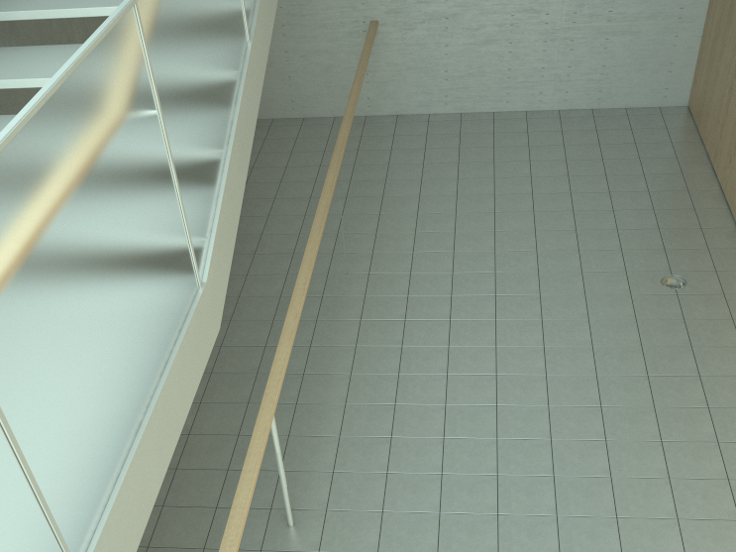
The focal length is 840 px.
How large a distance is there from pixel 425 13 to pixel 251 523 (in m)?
5.91

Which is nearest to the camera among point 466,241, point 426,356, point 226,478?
point 226,478

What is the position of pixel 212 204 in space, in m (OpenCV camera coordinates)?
(-0.65, -0.28, 3.78)

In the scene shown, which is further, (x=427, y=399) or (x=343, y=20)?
(x=343, y=20)

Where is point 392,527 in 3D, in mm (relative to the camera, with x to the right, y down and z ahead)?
(139, 1340, 4490)

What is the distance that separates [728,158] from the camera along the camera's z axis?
7.56 metres

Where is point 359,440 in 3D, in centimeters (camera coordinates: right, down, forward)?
(-5, 98, 515)

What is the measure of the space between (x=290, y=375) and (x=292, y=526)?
4.69 ft

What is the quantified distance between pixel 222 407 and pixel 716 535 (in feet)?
10.2

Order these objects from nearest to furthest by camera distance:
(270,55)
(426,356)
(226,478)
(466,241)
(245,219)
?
1. (226,478)
2. (426,356)
3. (466,241)
4. (245,219)
5. (270,55)

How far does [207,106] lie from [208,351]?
98cm

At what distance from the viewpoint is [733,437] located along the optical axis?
16.3 ft

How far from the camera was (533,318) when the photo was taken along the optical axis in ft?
20.3

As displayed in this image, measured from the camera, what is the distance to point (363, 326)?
624cm

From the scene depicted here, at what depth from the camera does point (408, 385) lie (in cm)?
561

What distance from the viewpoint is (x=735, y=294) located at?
20.6 feet

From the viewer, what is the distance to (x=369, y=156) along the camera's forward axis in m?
8.72

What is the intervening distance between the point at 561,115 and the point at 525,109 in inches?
14.6

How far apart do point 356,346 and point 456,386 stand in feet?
2.76

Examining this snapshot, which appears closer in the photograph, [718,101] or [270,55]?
[718,101]

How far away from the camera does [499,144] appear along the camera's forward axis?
8749 mm

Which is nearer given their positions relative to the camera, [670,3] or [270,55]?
[670,3]

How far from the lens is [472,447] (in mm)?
5032
